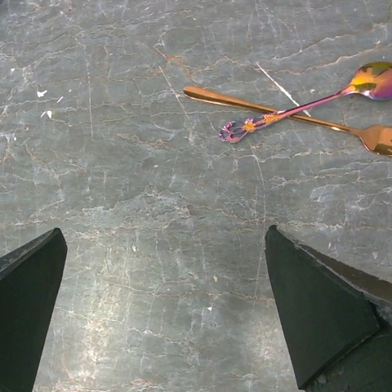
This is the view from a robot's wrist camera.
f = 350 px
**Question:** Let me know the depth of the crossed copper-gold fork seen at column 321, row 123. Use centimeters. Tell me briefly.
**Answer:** Looks like 30.3 centimeters.

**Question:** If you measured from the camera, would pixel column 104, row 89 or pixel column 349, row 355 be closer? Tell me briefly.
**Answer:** Looks like pixel column 349, row 355.

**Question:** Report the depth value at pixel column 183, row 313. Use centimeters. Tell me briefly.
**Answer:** Somewhere near 28.5 centimeters.

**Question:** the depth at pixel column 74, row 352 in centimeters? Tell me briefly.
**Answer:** Somewhere near 28.8 centimeters.

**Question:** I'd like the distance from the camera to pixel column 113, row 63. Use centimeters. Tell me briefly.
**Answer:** 33.8 centimeters.

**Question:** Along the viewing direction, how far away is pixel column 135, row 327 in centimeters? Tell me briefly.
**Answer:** Depth: 28.7 centimeters.

